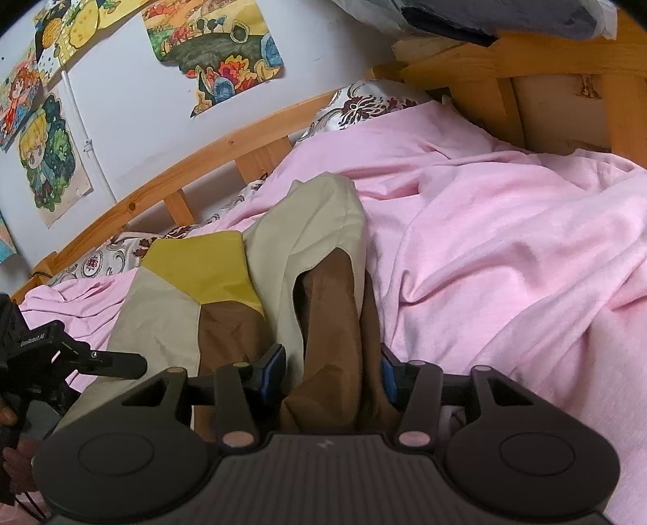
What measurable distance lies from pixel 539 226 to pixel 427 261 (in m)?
0.066

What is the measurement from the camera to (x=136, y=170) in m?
0.606

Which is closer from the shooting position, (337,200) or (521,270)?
(521,270)

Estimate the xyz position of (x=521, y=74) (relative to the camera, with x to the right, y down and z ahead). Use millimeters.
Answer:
(193, -204, 195)

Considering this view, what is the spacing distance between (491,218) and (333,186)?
12.9 centimetres

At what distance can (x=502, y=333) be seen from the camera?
3.74 inches

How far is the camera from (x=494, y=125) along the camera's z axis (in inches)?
11.27

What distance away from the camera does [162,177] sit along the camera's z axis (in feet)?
1.841

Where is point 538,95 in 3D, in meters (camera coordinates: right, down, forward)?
(0.222, -0.194, 0.209)

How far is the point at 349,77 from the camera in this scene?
55.5 centimetres

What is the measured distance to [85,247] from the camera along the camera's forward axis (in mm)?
605

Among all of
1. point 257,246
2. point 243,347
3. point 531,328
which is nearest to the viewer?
point 531,328

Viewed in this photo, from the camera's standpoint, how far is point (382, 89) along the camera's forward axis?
0.380 m

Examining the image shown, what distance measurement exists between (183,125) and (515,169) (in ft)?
2.224

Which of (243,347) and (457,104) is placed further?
(457,104)

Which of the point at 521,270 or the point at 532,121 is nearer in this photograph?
the point at 521,270

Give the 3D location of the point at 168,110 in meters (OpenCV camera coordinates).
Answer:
(-0.370, -0.401, 0.548)

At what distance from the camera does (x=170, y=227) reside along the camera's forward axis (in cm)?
63.7

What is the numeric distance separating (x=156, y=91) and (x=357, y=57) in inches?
18.61

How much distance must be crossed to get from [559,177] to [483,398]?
184 millimetres

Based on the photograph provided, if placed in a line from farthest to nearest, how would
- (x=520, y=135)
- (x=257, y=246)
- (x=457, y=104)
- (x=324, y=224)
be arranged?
(x=457, y=104)
(x=520, y=135)
(x=257, y=246)
(x=324, y=224)

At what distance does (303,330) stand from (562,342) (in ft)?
0.362

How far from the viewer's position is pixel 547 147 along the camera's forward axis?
23.9 cm
